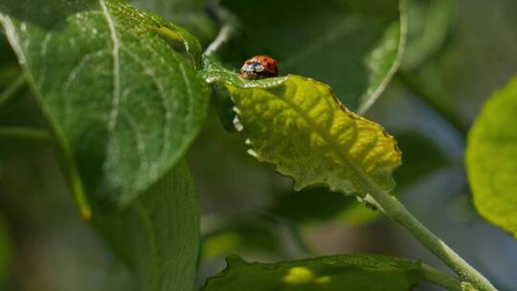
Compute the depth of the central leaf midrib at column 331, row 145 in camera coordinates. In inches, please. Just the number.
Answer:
9.6
